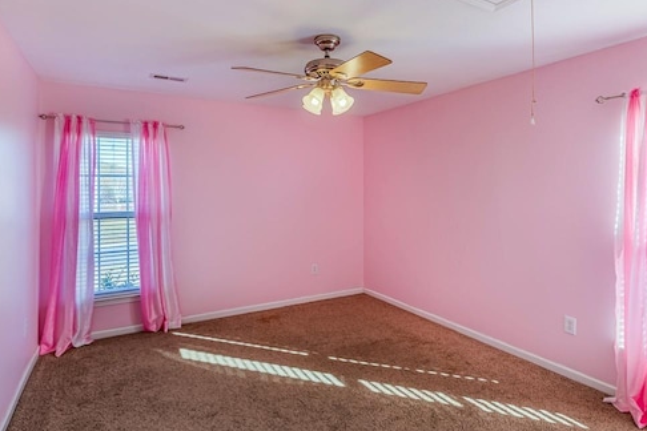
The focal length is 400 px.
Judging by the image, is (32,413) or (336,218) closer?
(32,413)

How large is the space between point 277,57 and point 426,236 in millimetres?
2456

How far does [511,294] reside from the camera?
11.2 ft

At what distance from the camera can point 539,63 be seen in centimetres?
295

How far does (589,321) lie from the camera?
2.86 meters

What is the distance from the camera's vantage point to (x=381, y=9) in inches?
82.2

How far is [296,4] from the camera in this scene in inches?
80.0

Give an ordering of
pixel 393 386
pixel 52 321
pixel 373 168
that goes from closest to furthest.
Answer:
pixel 393 386 → pixel 52 321 → pixel 373 168

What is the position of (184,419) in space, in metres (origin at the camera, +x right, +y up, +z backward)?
(-0.85, -1.24, -2.52)

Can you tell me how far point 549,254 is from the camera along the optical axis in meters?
3.10

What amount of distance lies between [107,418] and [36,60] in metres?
2.58

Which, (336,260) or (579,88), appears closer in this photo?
(579,88)

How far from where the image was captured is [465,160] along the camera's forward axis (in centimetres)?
376

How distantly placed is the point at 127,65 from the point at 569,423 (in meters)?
3.92

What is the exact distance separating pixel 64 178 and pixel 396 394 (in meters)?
3.24

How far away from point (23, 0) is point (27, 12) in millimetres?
160

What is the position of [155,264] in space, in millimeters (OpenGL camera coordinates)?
(-1617, -459, -3892)

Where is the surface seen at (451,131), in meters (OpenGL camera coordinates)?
(1.28, 0.84, -3.87)

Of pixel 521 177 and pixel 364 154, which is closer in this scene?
pixel 521 177

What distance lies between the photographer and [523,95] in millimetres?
3189

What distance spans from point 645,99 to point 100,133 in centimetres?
427

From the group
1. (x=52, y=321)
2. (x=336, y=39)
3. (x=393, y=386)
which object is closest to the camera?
(x=336, y=39)

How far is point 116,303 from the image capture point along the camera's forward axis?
154 inches
